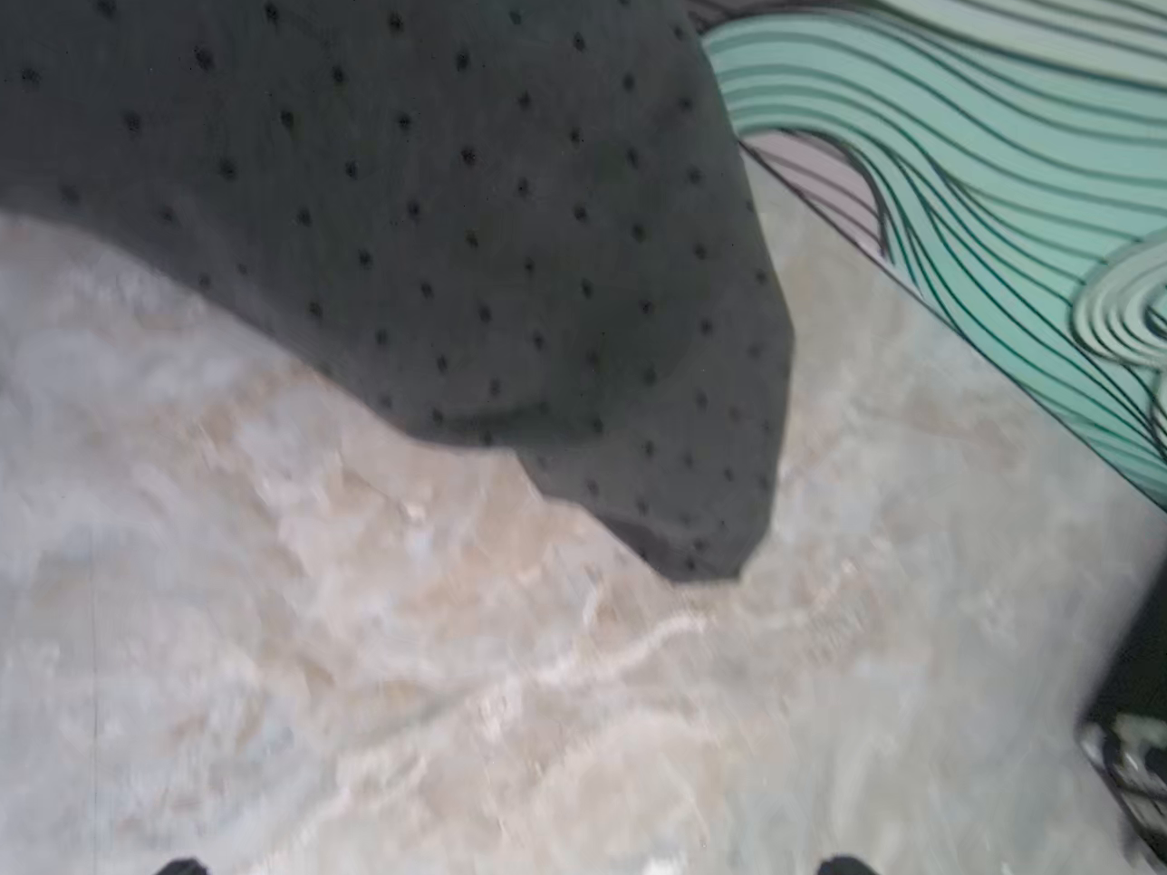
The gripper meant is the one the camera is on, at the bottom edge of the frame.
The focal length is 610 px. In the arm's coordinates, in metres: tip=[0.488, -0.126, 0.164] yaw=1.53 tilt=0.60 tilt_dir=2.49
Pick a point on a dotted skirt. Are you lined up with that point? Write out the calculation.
Dotted skirt: at (405, 217)
Spot straight below the gripper: (370, 674)
Offset right in the picture ≈ 0.000 m
Offset up in the picture ≈ 0.137 m
Picture right, in the arm's axes = (cos(yaw), sin(yaw)) = (cos(1.53), sin(1.53)) = (0.041, 0.999)
Picture up, in the arm's axes = (-sin(yaw), cos(yaw)) = (-0.999, 0.041)
Move = offset right · picture right + offset up · picture up = 0.000 · (0.041, 0.999) + 0.137 · (-0.999, 0.041) = (-0.137, 0.006) m
Target = tip + move = (0.488, -0.126) + (-0.137, 0.006) = (0.351, -0.120) m
Length of the move = √((-0.137)² + 0.006²) = 0.137 m
Lined up (within 0.02 m)? 0.137 ≥ 0.02, so no
